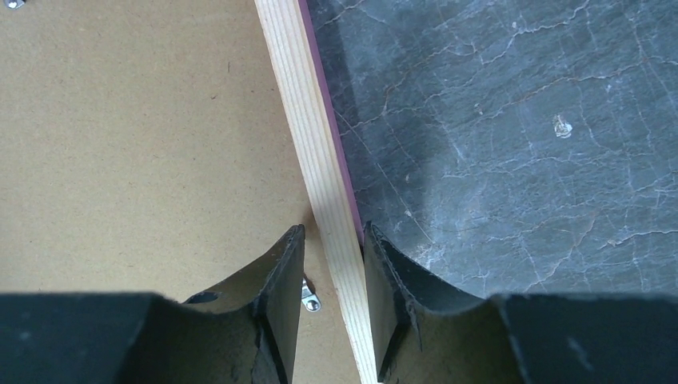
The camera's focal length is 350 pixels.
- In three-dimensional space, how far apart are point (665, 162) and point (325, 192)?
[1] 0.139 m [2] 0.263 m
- 1
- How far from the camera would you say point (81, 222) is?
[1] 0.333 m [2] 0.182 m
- 2
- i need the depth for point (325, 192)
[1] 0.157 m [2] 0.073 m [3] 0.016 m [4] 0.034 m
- 1
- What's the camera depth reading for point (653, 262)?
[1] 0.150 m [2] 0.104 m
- 1
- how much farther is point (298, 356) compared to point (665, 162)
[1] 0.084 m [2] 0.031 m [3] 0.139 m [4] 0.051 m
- 4
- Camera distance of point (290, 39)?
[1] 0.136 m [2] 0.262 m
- 1
